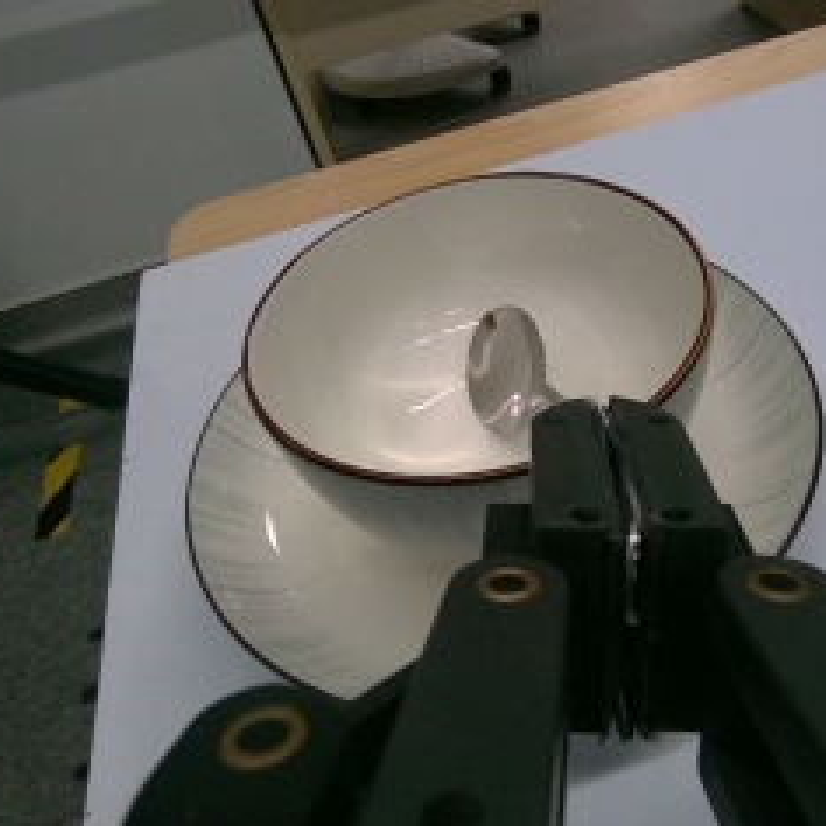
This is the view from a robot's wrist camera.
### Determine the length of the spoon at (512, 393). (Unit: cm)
around 3.5 centimeters

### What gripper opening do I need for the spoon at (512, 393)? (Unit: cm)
It measures about 2.2 centimeters.

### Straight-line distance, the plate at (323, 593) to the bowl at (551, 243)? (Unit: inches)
Estimated: 4.6 inches.

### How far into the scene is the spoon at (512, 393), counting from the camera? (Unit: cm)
Depth: 20.8 centimeters.

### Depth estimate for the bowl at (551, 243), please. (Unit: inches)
Roughly 8.5 inches.

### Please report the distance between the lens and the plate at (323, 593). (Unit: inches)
I'd estimate 8.1 inches.

